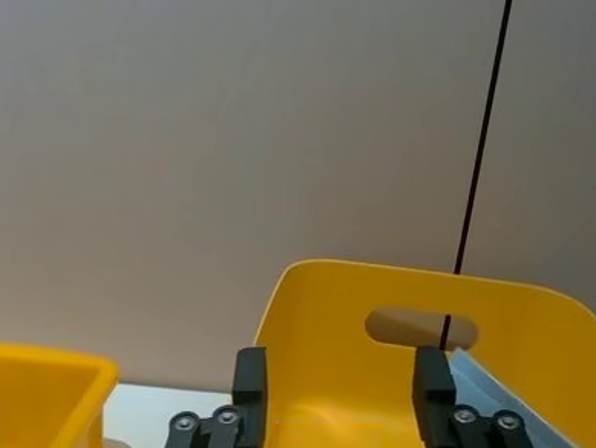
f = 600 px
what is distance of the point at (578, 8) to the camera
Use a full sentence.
The point at (578, 8) lies at roughly 374 mm from the camera.
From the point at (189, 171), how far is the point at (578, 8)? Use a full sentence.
Between the point at (189, 171) and the point at (578, 8), the distance is 268 mm.
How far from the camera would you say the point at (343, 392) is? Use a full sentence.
The estimated depth of the point at (343, 392) from the camera is 443 mm.
